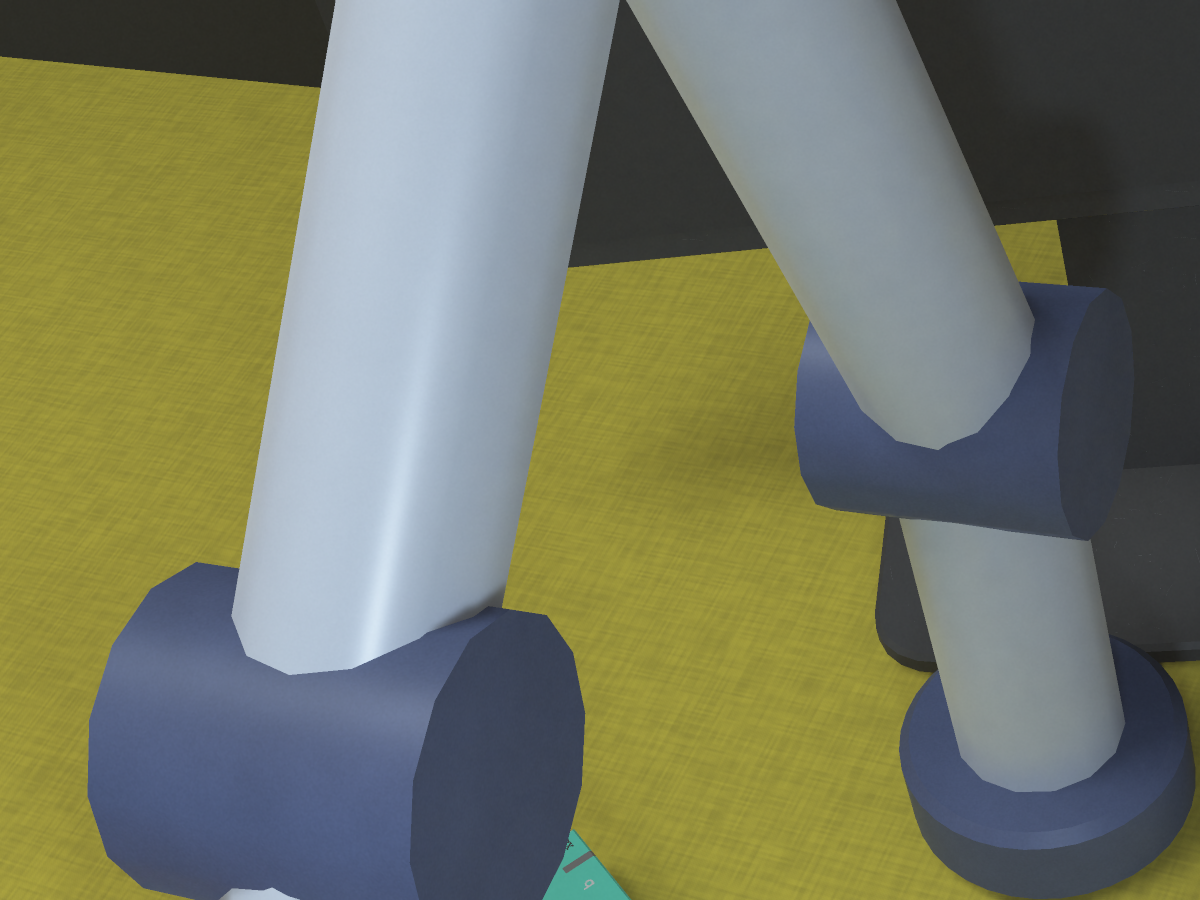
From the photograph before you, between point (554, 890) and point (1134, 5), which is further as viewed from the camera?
point (554, 890)

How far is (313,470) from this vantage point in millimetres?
519

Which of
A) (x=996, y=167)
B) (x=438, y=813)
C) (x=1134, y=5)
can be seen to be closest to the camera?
(x=438, y=813)

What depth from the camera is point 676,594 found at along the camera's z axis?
3.303 ft

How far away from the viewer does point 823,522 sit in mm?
1014

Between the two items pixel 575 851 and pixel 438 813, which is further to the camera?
pixel 575 851

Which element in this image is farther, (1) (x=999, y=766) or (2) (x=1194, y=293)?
(2) (x=1194, y=293)

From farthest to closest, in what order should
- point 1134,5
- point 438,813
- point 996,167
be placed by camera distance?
point 996,167 > point 1134,5 > point 438,813

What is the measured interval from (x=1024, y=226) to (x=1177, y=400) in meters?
0.18

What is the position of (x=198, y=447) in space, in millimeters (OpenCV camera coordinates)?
(-179, -1, 1149)

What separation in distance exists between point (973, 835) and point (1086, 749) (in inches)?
1.84

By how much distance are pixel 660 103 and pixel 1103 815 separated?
0.28 metres

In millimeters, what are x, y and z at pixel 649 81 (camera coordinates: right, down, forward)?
(17, -125, 872)

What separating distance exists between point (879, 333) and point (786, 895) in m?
0.28

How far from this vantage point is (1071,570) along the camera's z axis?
0.79 metres

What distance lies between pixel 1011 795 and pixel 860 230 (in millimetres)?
276

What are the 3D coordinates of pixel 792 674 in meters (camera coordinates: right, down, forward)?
(0.072, 0.084, 0.961)

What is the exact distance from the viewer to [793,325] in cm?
110.4

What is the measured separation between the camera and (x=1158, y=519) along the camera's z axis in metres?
0.96

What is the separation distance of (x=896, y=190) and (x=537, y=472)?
458mm

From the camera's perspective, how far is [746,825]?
36.04 inches

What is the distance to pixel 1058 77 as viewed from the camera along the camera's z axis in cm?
84.5

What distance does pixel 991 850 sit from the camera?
2.774 feet
